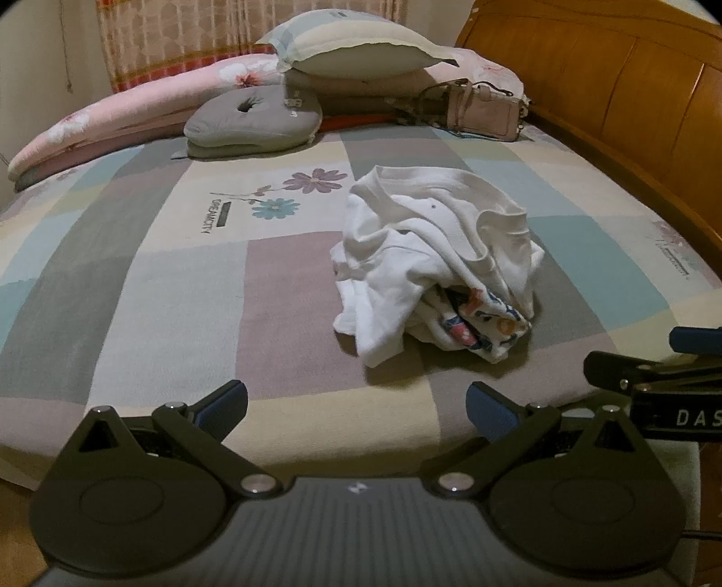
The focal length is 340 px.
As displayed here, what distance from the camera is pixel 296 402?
27.5 cm

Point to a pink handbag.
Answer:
(483, 113)

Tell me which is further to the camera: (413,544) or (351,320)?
(351,320)

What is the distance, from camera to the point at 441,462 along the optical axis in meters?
0.248

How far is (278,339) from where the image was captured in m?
0.319

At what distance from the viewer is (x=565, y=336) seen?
1.063 feet

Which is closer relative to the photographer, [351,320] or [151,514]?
[151,514]

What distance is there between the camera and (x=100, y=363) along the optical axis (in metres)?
0.282

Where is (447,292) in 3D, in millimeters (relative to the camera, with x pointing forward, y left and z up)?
(279, -75, 10)

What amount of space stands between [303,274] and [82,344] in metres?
0.289

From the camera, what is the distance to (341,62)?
25.09 inches

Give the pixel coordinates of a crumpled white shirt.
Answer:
(429,244)

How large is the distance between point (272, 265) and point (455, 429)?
10.74 inches

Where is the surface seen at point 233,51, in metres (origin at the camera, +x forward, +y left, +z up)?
(1.775, 0.894, 1.808)

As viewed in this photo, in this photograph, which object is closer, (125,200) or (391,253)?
(391,253)

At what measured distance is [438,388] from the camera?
287 mm

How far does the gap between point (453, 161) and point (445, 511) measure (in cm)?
69.5

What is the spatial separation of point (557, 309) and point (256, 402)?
1.124ft

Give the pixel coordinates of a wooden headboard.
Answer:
(632, 104)

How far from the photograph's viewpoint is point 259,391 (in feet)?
0.914

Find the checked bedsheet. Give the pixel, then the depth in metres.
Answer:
[180,294], 0.358 metres
